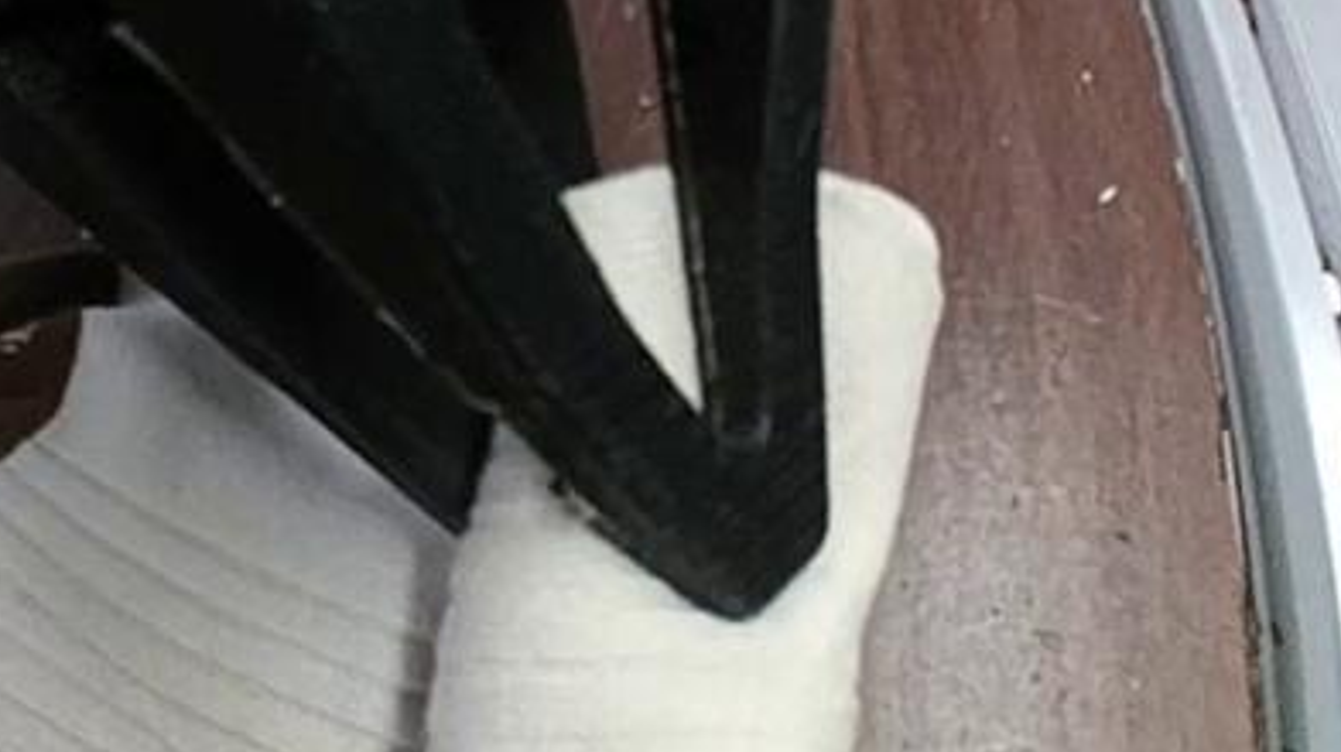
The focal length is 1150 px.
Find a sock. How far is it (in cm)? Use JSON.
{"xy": [638, 743], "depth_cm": 8.4}
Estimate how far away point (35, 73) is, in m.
0.089
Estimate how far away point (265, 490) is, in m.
0.126
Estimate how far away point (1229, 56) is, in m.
0.189
